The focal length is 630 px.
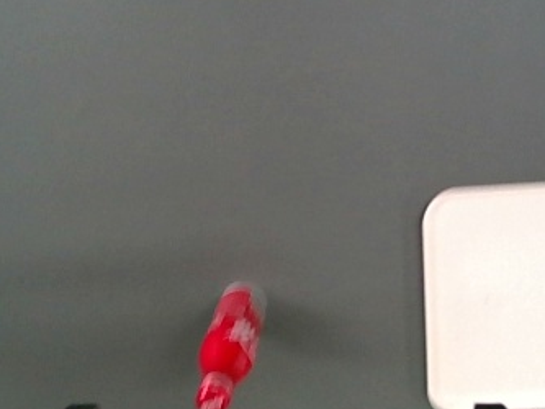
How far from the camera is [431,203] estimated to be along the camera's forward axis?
64.7 centimetres

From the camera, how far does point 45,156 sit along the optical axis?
0.662 meters

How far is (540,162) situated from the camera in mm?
628

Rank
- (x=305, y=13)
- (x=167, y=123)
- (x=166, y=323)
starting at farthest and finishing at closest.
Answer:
(x=166, y=323) → (x=167, y=123) → (x=305, y=13)

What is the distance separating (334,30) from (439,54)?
105mm

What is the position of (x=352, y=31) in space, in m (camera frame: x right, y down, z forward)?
(0.078, -0.168, 0.606)

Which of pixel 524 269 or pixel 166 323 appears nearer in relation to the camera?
pixel 524 269

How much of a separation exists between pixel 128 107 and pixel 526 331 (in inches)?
19.21

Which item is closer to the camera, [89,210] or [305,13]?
[305,13]

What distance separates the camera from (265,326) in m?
0.698

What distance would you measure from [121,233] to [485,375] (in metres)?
0.431

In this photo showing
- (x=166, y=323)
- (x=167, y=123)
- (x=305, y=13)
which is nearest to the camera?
(x=305, y=13)

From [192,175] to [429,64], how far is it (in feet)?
0.867

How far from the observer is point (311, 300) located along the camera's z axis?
0.687 m

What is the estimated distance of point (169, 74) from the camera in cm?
63.0

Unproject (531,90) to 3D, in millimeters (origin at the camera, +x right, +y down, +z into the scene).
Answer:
(258, -114, 609)

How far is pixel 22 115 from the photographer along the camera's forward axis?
65.2 centimetres

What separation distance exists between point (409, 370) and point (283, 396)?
14.6 cm

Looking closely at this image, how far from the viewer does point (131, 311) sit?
0.705m

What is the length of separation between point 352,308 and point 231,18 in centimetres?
32.8

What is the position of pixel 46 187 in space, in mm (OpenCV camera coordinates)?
(-233, -18, 672)

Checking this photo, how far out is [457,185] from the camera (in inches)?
25.22

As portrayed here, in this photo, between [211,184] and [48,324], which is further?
[48,324]
